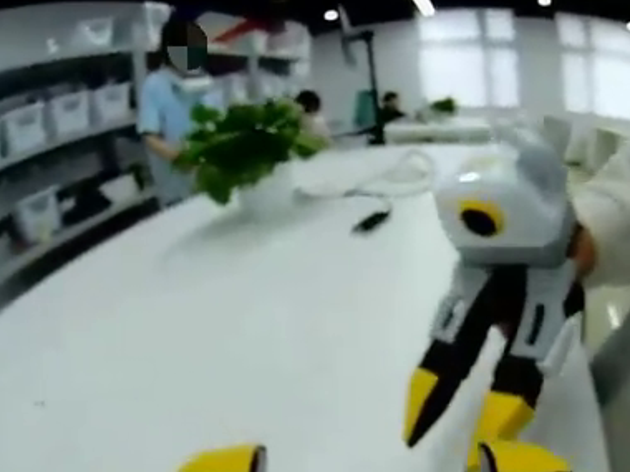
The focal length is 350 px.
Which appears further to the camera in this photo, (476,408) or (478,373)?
(478,373)

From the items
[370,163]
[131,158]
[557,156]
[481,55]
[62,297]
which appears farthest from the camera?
[481,55]

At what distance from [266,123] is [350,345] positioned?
55.7cm

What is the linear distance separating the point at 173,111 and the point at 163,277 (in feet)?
4.262

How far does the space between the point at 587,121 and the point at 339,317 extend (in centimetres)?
512.8

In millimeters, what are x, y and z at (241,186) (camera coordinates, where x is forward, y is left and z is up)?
(783, 167, 114)

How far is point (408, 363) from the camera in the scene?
0.998 feet

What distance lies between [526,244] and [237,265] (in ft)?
1.649

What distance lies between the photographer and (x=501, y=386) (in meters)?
0.151

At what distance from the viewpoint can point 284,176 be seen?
2.699 ft

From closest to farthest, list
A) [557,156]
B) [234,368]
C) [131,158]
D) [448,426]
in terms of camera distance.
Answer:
[557,156] → [448,426] → [234,368] → [131,158]

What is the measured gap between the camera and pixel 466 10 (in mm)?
3911

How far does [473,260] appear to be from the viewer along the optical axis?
216mm

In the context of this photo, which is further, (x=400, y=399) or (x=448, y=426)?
(x=400, y=399)

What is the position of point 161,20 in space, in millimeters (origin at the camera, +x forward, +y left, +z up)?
(2203, 1244, 1699)

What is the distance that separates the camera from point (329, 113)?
5.025 metres

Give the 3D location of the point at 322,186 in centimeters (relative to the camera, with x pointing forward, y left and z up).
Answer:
(106.8, -2.1, 15.1)

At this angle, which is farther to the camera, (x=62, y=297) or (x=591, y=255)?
(x=62, y=297)

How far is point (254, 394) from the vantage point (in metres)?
0.301

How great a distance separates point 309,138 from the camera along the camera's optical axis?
0.781 metres

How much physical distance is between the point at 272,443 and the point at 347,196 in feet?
2.420

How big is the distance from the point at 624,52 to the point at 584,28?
0.666m

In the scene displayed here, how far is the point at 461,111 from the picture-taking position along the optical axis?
4432mm
